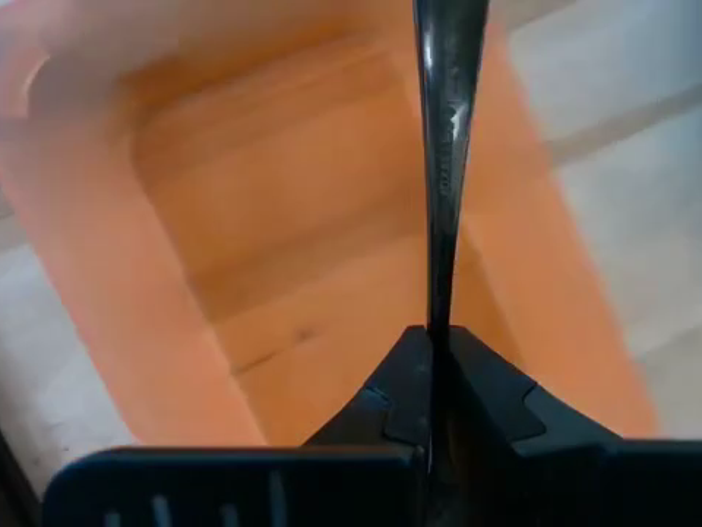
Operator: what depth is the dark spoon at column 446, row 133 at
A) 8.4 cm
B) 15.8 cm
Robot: A) 8.4 cm
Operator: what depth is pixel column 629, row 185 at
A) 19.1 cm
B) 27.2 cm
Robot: A) 19.1 cm
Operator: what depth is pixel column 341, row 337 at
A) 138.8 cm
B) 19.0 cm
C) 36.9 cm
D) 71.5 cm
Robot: B) 19.0 cm
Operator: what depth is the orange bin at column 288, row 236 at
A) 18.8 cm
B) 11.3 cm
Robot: A) 18.8 cm
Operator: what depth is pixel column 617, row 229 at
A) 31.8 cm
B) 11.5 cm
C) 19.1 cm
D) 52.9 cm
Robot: C) 19.1 cm
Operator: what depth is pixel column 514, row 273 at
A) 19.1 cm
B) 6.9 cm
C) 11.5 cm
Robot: A) 19.1 cm
